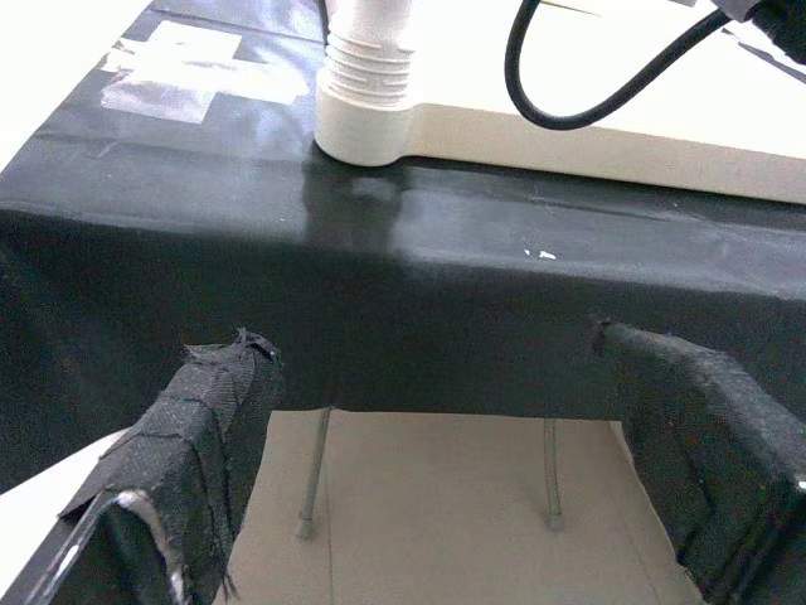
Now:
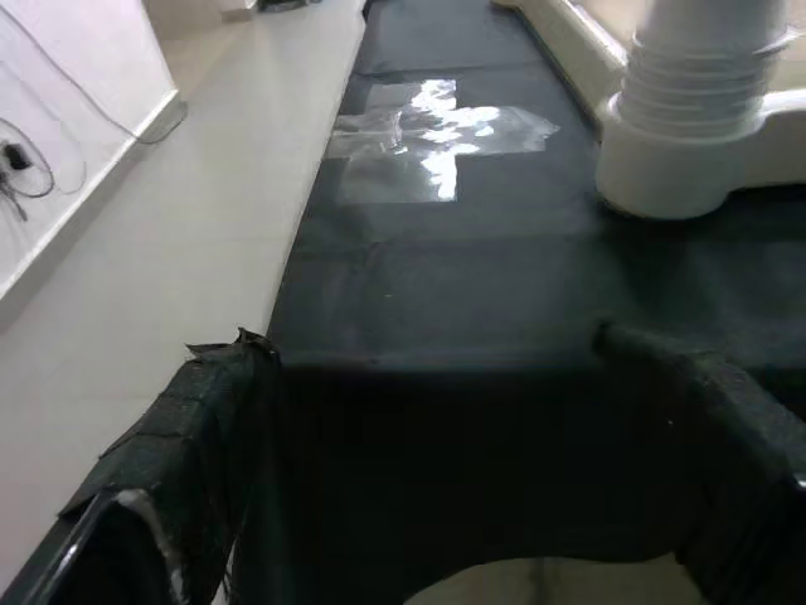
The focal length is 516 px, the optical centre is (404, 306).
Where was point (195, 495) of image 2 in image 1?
on the gripper
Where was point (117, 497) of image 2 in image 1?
on the gripper
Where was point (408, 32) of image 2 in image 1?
out of view
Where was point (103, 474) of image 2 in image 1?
on the gripper
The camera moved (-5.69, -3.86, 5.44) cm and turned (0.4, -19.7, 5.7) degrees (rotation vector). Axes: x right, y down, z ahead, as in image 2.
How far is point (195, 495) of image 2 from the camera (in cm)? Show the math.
Same point in image 1: it moves with the camera, so can't triangulate
Depth by eye ≈ 6.8 cm
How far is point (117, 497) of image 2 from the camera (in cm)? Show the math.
Same point in image 1: it moves with the camera, so can't triangulate
Depth by eye ≈ 5.8 cm
